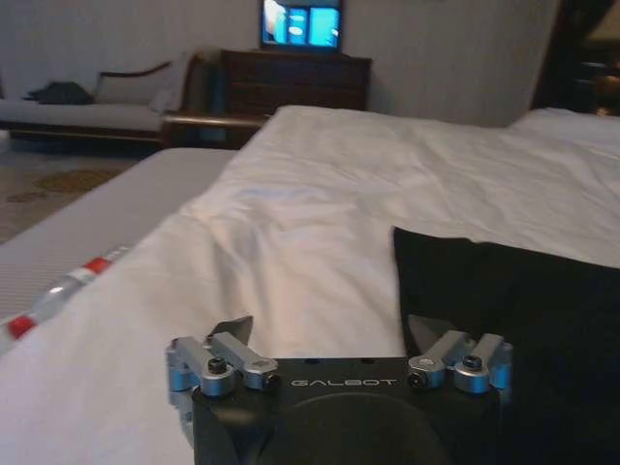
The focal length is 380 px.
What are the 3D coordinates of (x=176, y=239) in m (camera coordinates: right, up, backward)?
(-0.141, -0.003, -0.398)

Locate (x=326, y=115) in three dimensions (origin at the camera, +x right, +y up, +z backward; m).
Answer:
(0.056, 0.456, -1.439)

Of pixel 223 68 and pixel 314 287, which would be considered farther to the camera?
pixel 223 68

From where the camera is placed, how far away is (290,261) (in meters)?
0.420

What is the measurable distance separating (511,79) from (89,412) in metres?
4.041

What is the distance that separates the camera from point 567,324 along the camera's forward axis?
0.322 meters

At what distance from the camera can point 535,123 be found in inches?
64.67

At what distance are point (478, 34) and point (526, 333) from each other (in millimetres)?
3706

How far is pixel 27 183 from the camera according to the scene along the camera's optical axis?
245.1 centimetres

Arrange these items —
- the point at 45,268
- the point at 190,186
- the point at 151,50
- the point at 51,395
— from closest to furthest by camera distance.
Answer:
1. the point at 51,395
2. the point at 45,268
3. the point at 190,186
4. the point at 151,50

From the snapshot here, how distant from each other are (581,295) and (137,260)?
0.415 metres

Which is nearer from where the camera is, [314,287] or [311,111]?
[314,287]

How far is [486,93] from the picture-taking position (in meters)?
3.473

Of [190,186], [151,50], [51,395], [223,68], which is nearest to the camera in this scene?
[51,395]

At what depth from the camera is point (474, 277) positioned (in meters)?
0.375

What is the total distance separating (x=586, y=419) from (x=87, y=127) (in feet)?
11.025

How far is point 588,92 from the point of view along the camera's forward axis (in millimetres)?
3013

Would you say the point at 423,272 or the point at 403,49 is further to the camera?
the point at 403,49

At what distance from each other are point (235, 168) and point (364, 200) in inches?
11.94

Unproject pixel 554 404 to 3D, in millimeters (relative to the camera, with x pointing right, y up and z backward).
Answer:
(161, -111, -253)

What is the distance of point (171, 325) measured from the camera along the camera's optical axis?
0.906 ft

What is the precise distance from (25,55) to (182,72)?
1.726 m

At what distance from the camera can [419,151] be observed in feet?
3.011
